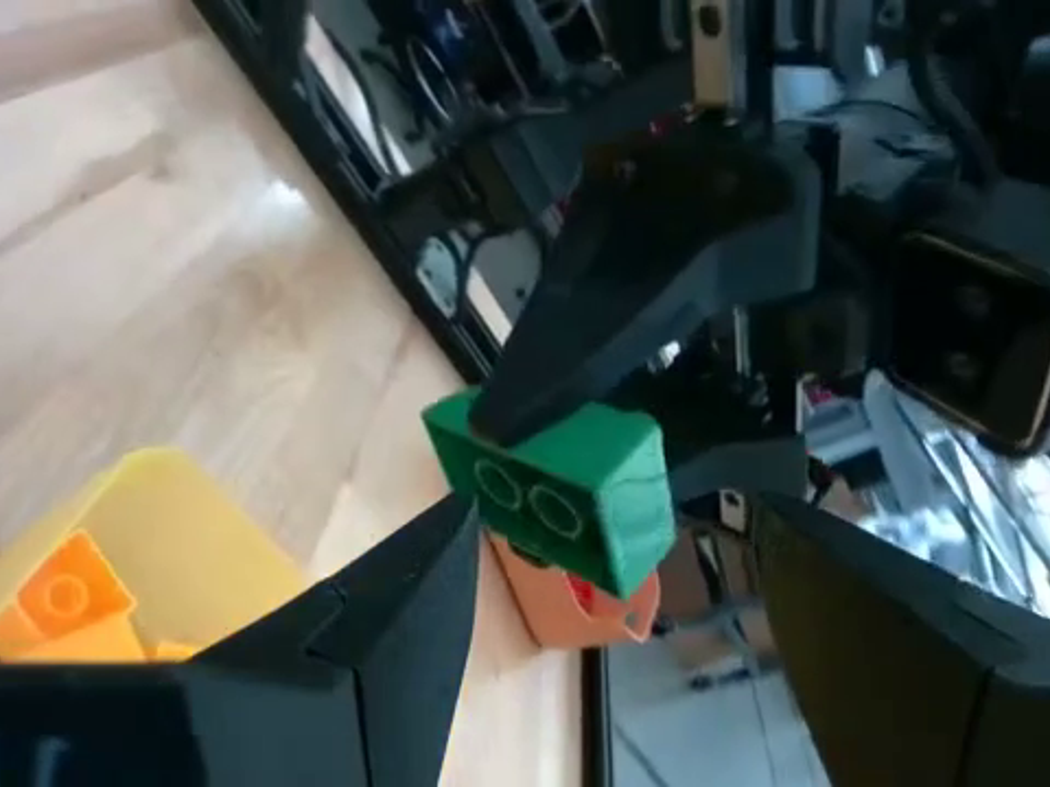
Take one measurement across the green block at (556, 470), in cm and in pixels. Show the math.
Actual span ≈ 5.4 cm
Opposite edges: (427, 410), (675, 526)
Apparent span = √((675 - 427)² + (526 - 410)²) = 274 px
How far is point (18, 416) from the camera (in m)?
0.242
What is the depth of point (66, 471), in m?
0.251
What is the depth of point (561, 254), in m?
0.153
